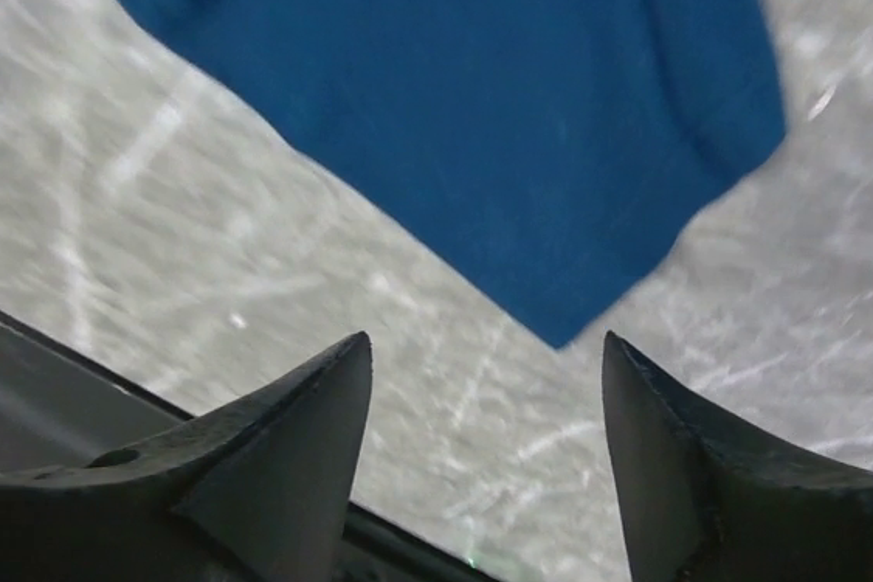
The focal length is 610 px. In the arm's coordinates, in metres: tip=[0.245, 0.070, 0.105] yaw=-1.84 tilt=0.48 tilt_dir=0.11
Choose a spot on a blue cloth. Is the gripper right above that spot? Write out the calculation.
Blue cloth: pixel (540, 81)
Spot straight below the gripper: (542, 213)
Offset right in the picture ≈ -0.001 m
Offset up in the picture ≈ 0.049 m
Picture right, in the arm's axes = (cos(yaw), sin(yaw)) = (cos(-1.84), sin(-1.84)) = (-0.266, -0.964)
Picture up, in the arm's axes = (-sin(yaw), cos(yaw)) = (0.964, -0.266)
Move = offset right × picture right + offset up × picture up = -0.001 × (-0.266, -0.964) + 0.049 × (0.964, -0.266) = (0.048, -0.012) m
Target = tip + move = (0.245, 0.070) + (0.048, -0.012) = (0.293, 0.058) m
Length of the move = √(0.048² + (-0.012)²) = 0.049 m
Lined up (within 0.02 m)? 0.049 ≥ 0.02, so no
